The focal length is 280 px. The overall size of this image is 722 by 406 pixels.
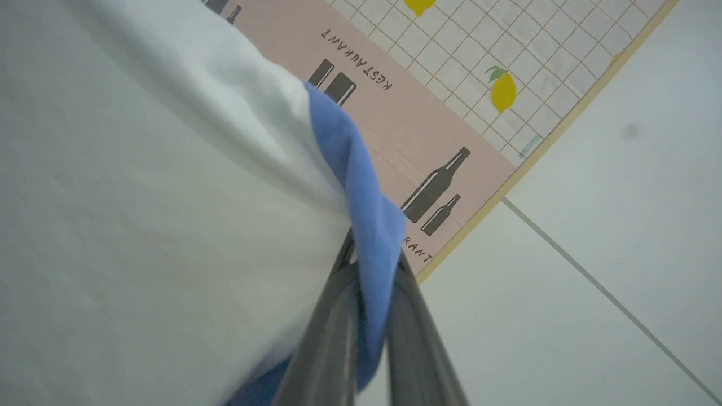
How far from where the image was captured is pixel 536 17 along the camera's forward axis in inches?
19.90

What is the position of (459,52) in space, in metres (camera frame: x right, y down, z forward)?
(0.184, -0.281, 0.520)

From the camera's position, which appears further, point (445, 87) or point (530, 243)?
point (530, 243)

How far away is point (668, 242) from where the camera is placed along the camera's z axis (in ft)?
2.251

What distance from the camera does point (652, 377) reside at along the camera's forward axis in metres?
0.717

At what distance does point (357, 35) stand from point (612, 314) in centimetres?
92.9

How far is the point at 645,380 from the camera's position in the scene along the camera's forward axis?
0.719 m

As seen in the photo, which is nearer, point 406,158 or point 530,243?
point 406,158

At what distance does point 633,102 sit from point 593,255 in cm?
38.9

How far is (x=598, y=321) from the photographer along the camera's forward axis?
715mm

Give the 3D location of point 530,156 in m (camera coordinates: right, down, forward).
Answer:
(0.322, -0.086, 0.527)

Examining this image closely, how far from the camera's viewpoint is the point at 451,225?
55.3 centimetres

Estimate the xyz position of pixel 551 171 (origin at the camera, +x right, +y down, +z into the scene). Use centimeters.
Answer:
(47.2, -7.5, 68.6)

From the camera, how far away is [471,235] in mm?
712

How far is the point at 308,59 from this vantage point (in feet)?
1.767

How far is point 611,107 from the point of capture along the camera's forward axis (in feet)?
2.153

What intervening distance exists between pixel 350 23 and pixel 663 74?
2.515 feet

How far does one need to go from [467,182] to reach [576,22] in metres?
0.359

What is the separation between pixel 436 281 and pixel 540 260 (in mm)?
272

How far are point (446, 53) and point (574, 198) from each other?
49.2 centimetres
